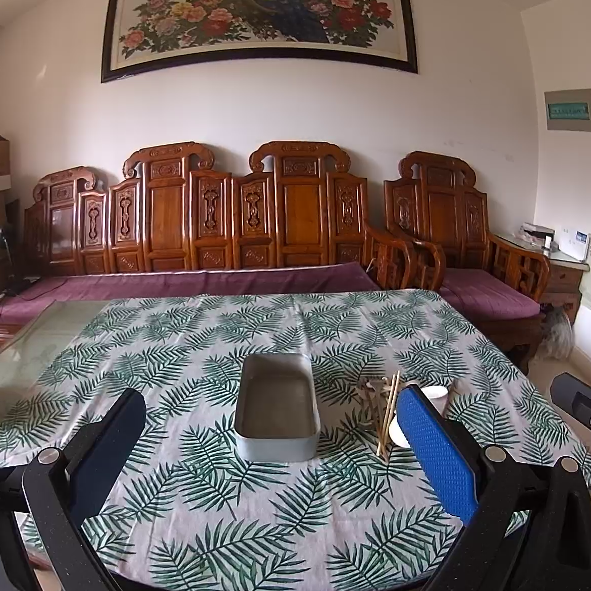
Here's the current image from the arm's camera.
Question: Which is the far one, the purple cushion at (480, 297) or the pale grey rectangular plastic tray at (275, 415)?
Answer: The purple cushion

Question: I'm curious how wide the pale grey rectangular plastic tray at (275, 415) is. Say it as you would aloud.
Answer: One hundred thirty-four millimetres

